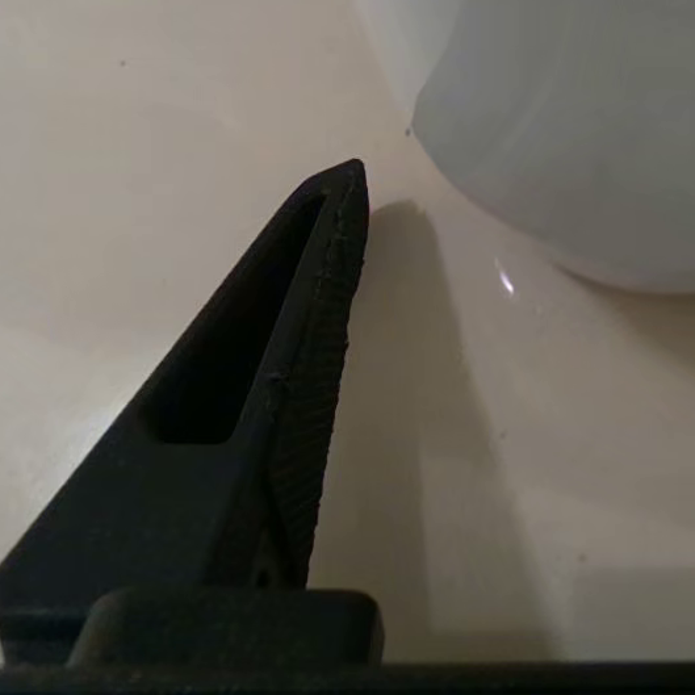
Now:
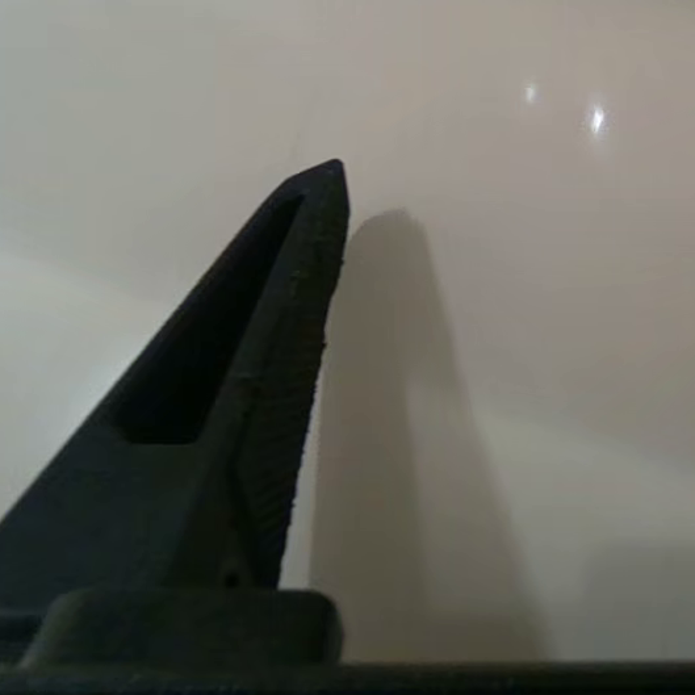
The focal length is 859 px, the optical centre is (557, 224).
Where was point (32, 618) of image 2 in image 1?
on the gripper
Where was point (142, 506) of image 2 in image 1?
on the gripper
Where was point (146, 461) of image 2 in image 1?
on the gripper
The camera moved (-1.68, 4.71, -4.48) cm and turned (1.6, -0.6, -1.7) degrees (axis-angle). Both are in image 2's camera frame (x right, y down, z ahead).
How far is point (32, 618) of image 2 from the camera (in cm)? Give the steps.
Same point in image 1: it moves with the camera, so can't triangulate
Depth ≈ 6.1 cm
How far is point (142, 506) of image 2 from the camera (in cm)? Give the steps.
Same point in image 1: it moves with the camera, so can't triangulate
Depth ≈ 6.8 cm
